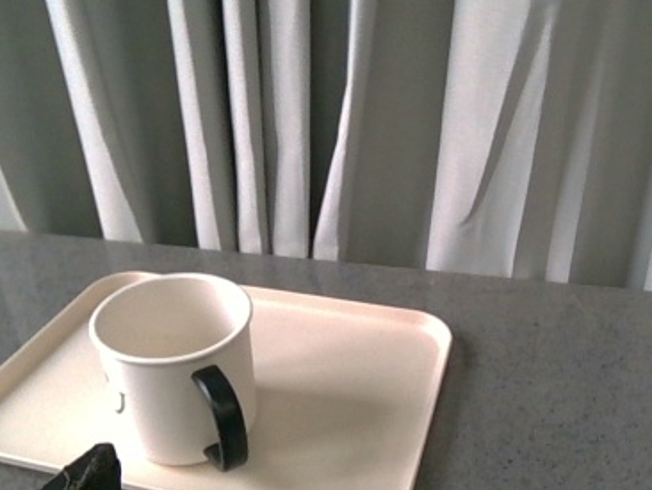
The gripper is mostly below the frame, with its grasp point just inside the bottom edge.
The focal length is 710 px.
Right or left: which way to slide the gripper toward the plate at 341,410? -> left
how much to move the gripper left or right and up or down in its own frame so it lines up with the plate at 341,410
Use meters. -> 0.020 to the left and 0.228 down
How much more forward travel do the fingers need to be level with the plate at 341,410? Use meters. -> 0.303
